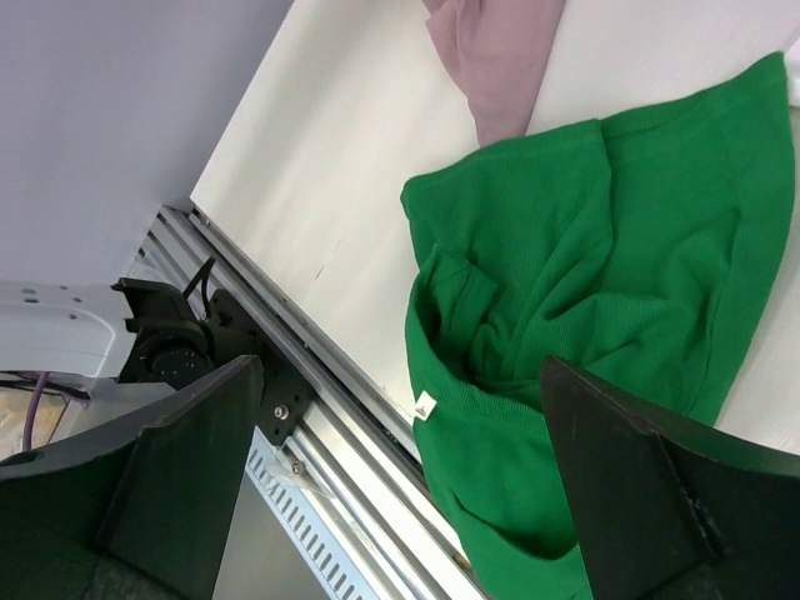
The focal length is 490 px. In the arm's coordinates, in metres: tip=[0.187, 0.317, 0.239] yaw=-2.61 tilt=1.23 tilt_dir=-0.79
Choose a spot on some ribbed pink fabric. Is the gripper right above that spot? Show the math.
Ribbed pink fabric: pixel (493, 44)
Spot straight below the gripper: (590, 410)
Gap right in the picture ≈ -0.044 m
Gap up in the picture ≈ 0.315 m
Picture right, in the arm's axes = (cos(yaw), sin(yaw)) = (cos(-2.61), sin(-2.61)) = (-0.862, -0.507)
Picture up, in the arm's axes = (-sin(yaw), cos(yaw)) = (0.507, -0.862)
Move = gap right * picture right + gap up * picture up = -0.044 * (-0.862, -0.507) + 0.315 * (0.507, -0.862) = (0.198, -0.249) m
Target = tip + move = (0.187, 0.317) + (0.198, -0.249) = (0.385, 0.068) m
Distance to move = sqrt(0.198^2 + (-0.249)^2) = 0.318 m
Lined up (within 0.02 m)? 0.318 >= 0.02, so no
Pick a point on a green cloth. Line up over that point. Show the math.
Green cloth: pixel (613, 244)
Spot straight below the gripper: (590, 410)
Gap right in the picture ≈ 0.029 m
Gap up in the picture ≈ 0.111 m
Picture right, in the arm's axes = (cos(yaw), sin(yaw)) = (cos(-2.61), sin(-2.61)) = (-0.862, -0.507)
Picture up, in the arm's axes = (-sin(yaw), cos(yaw)) = (0.507, -0.862)
Move = gap right * picture right + gap up * picture up = 0.029 * (-0.862, -0.507) + 0.111 * (0.507, -0.862) = (0.031, -0.110) m
Target = tip + move = (0.187, 0.317) + (0.031, -0.110) = (0.218, 0.207) m
Distance to move = sqrt(0.031^2 + (-0.110)^2) = 0.114 m
Lined up before moving (within 0.02 m)? 0.114 >= 0.02, so no
